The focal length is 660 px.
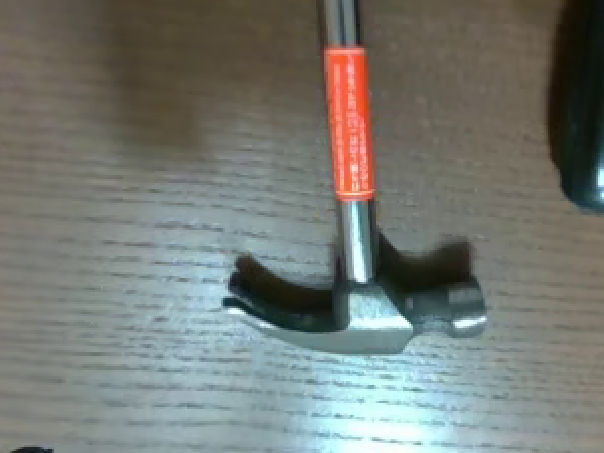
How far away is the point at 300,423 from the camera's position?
19.0 centimetres

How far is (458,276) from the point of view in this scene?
17.7 centimetres

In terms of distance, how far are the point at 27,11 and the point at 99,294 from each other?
0.07 meters

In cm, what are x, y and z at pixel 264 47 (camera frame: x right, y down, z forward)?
(-0.8, -4.3, 16.3)

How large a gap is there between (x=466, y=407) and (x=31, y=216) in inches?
5.12

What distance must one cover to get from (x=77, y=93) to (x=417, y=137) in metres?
0.08

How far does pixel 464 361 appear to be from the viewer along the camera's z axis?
0.18 metres

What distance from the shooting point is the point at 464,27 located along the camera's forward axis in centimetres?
16.0

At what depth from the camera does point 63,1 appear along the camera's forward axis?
16.1cm

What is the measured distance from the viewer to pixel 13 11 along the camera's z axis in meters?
0.16

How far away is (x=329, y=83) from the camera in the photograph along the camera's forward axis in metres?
0.15

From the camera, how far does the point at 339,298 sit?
16.6 cm

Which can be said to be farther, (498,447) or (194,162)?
(498,447)

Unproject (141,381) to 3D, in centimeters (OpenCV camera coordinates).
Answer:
(-4.4, 4.3, 18.7)

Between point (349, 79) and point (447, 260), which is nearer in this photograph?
point (349, 79)

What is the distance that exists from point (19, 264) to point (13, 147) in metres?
0.03

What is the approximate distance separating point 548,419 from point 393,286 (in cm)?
7.0

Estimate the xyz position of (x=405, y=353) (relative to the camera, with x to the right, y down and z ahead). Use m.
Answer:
(0.030, 0.036, 0.184)

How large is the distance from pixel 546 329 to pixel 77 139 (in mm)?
136

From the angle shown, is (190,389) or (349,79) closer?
(349,79)

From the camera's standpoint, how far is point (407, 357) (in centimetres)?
18.4
